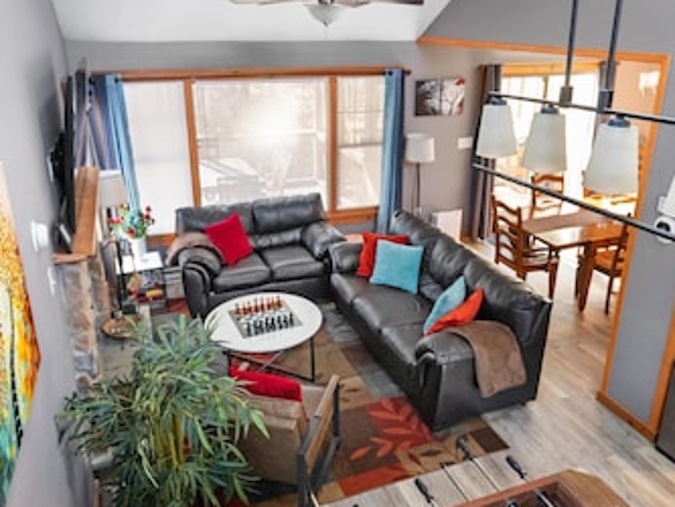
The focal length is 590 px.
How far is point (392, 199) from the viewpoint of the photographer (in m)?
7.02

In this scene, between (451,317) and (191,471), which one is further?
(451,317)

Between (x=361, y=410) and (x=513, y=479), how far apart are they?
1152 mm

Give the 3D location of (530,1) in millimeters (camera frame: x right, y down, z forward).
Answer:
(1465, -1914, 4357)

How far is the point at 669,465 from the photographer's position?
374cm

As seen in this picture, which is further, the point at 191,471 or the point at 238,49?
the point at 238,49

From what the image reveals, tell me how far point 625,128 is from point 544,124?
0.32 metres

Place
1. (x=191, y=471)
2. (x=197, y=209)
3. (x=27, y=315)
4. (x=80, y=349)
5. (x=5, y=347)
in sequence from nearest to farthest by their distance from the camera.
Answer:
1. (x=5, y=347)
2. (x=27, y=315)
3. (x=191, y=471)
4. (x=80, y=349)
5. (x=197, y=209)

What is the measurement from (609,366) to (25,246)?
377 centimetres

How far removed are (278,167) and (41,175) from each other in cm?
378

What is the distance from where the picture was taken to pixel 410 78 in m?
6.69

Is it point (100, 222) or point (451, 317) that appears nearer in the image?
point (451, 317)

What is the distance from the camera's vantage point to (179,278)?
19.1ft

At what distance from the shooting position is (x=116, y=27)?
5.31m

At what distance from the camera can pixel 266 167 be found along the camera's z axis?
21.7 feet

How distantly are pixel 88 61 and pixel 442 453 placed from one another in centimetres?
459

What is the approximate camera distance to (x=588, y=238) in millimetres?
5439

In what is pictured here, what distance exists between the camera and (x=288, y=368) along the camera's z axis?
191 inches

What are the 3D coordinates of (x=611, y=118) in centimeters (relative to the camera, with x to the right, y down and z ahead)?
(104, -51, 217)

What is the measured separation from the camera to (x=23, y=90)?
9.18ft

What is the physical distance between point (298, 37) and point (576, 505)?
17.1 feet

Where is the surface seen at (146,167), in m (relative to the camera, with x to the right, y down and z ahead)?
(-1.95, -0.89, 6.19)

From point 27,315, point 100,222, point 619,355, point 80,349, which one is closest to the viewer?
point 27,315
